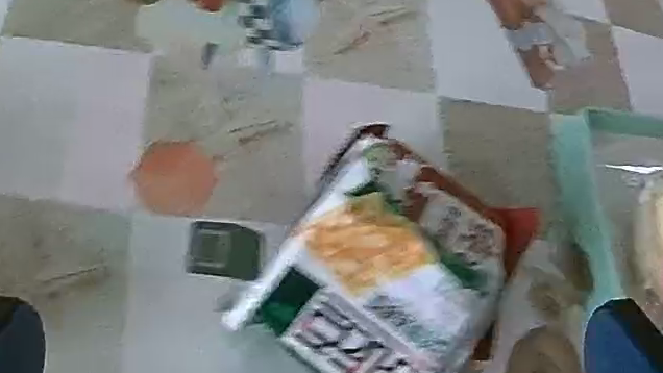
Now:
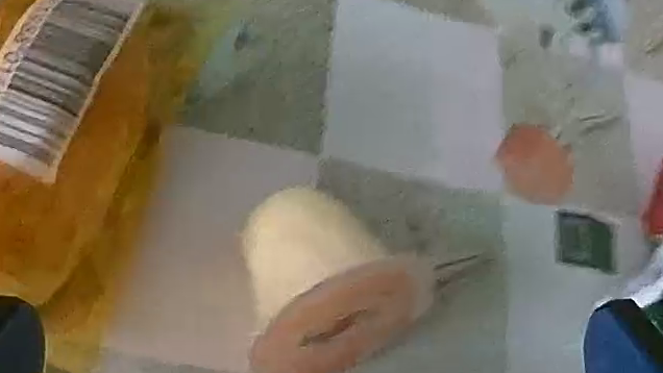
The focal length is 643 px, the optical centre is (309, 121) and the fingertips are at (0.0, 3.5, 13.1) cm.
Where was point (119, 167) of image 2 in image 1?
out of view
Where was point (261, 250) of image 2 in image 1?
out of view
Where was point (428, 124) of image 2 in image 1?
[66, 149]
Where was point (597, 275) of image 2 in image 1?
[231, 283]
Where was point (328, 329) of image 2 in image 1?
out of view
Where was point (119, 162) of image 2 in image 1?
out of view
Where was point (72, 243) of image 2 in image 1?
out of view
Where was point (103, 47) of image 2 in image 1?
out of view
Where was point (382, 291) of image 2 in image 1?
out of view
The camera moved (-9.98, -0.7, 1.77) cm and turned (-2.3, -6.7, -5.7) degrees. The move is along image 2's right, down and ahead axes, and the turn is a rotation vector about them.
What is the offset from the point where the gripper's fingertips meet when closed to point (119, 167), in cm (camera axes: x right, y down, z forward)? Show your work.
In image 1: out of view, so can't triangulate
Depth by eye ≈ 14.2 cm
Right of the camera = (x - centre x) * depth / focal length = (119 - 309) * 14.2 / 643 = -4.2 cm
Down from the camera = (y - centre y) * depth / focal length = (167 - 121) * 14.2 / 643 = 1.0 cm
From the fingertips = (right, down, depth) - fingertips = (-4.2, 1.0, 14.2) - (0.0, 3.5, 13.1) = (-4.2, -2.5, 1.1) cm
Between the fingers? no
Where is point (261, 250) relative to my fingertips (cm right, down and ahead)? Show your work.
In image 1: out of view, so can't triangulate
Depth by eye ≈ 14.6 cm
Right of the camera = (x - centre x) * depth / focal length = (261 - 309) * 14.6 / 643 = -1.1 cm
Down from the camera = (y - centre y) * depth / focal length = (250 - 121) * 14.6 / 643 = 2.9 cm
From the fingertips = (right, down, depth) - fingertips = (-1.1, 2.9, 14.6) - (0.0, 3.5, 13.1) = (-1.1, -0.6, 1.5) cm
Between the fingers? no
